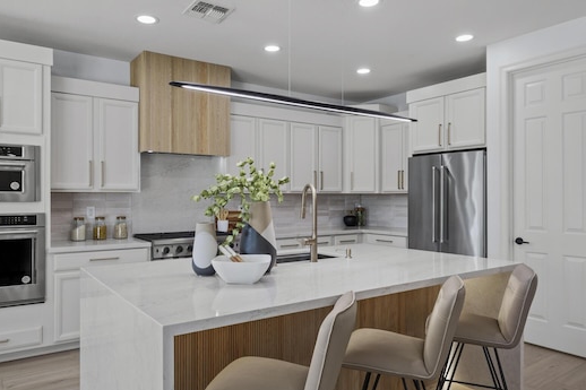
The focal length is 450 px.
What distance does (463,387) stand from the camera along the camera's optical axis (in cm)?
288

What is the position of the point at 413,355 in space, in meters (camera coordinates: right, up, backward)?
(0.48, -0.64, -1.78)

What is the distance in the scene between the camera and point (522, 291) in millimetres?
2006

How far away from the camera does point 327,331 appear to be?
1.28 m

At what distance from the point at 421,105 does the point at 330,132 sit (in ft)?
4.02

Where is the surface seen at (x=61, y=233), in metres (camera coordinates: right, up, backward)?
(-2.10, -0.35, -3.97)

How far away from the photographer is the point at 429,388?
283 centimetres

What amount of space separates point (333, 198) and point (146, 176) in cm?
256

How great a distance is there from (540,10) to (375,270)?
244 centimetres

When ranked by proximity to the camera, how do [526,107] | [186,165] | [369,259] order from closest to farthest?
[369,259] < [526,107] < [186,165]

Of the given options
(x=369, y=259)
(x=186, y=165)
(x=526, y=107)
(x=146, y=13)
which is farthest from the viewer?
(x=186, y=165)

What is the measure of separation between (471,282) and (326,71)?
2.79 meters

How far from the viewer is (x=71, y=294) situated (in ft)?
11.6

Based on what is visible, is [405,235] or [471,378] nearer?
[471,378]

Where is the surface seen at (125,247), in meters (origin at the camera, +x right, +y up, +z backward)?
(-1.42, -0.44, -3.70)

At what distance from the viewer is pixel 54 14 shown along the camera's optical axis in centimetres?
323

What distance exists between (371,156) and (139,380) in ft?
14.6

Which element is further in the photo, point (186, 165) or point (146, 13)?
point (186, 165)

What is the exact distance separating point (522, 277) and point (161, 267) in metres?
1.71

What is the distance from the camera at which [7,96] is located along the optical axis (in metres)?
3.30

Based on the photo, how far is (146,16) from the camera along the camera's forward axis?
328cm

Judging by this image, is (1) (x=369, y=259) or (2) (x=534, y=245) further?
(2) (x=534, y=245)

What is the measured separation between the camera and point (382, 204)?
5.92 metres
